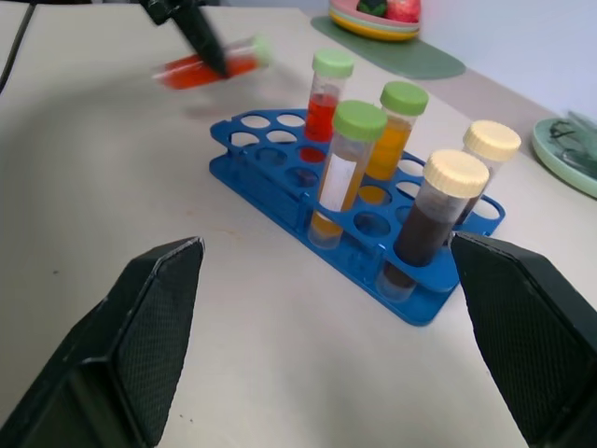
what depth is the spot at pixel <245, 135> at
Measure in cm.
37.4 cm
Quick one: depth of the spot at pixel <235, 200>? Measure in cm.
33.0 cm
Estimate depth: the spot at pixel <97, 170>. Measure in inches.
13.0 in
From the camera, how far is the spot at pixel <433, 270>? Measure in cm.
23.6 cm
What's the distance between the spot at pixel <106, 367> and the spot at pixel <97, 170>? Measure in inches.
12.7 in
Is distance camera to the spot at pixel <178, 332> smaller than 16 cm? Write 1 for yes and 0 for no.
1
